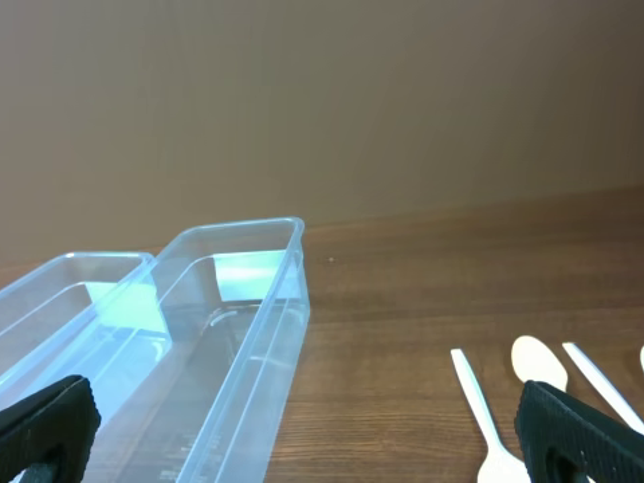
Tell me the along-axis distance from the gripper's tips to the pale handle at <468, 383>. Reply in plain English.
In the pointing direction, the distance still to close between the jaws and the pale handle at <468, 383> is 7.1 inches.
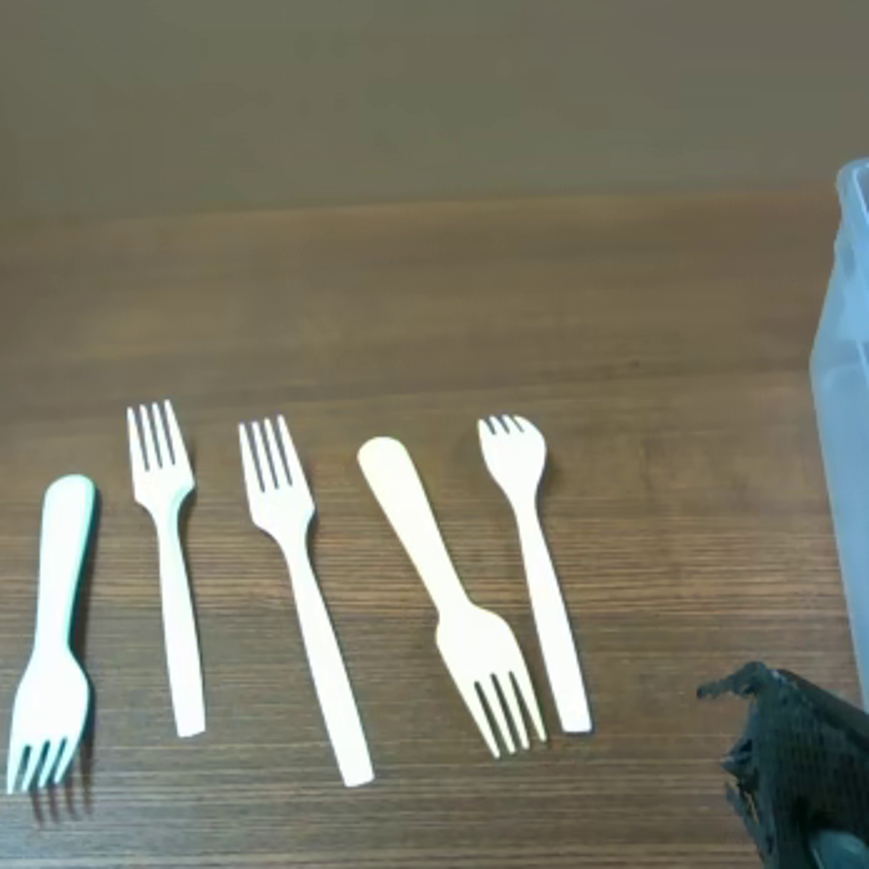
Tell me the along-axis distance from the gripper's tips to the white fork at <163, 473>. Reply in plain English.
In the pointing direction, the distance still to close between the jaws and the white fork at <163, 473> is 10.1 inches.
